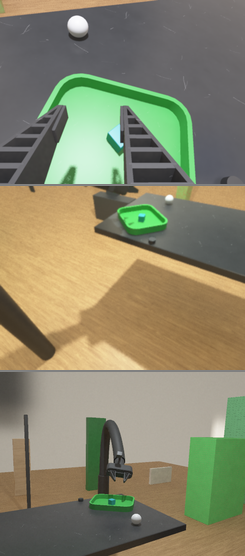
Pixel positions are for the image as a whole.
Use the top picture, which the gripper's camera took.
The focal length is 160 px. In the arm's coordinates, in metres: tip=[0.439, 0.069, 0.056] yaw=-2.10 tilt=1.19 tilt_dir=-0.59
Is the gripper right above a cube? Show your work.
Cube: at (115, 138)
Spot straight below the gripper: (91, 150)
Gap right in the picture ≈ 0.029 m
Gap up in the picture ≈ 0.009 m
Picture right, in the arm's axes = (cos(yaw), sin(yaw)) = (cos(-2.10), sin(-2.10)) = (-0.505, -0.863)
Picture up, in the arm's axes = (-sin(yaw), cos(yaw)) = (0.863, -0.505)
Move = gap right · picture right + gap up · picture up = 0.029 · (-0.505, -0.863) + 0.009 · (0.863, -0.505) = (-0.007, -0.030) m
Target = tip + move = (0.439, 0.069) + (-0.007, -0.030) = (0.432, 0.039) m
Distance to move = √((-0.007)² + (-0.030)²) = 0.031 m
Lined up (within 0.02 m)? 0.031 ≥ 0.02, so no
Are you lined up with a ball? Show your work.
Ball: at (77, 26)
Spot straight below the gripper: (91, 150)
Gap right in the picture ≈ -0.051 m
Gap up in the picture ≈ 0.232 m
Picture right, in the arm's axes = (cos(yaw), sin(yaw)) = (cos(-2.10), sin(-2.10)) = (-0.505, -0.863)
Picture up, in the arm's axes = (-sin(yaw), cos(yaw)) = (0.863, -0.505)
Move = gap right · picture right + gap up · picture up = -0.051 · (-0.505, -0.863) + 0.232 · (0.863, -0.505) = (0.226, -0.073) m
Target = tip + move = (0.439, 0.069) + (0.226, -0.073) = (0.665, -0.004) m
Distance to move = √(0.226² + (-0.073)²) = 0.237 m
Lined up (within 0.02 m)? 0.237 ≥ 0.02, so no
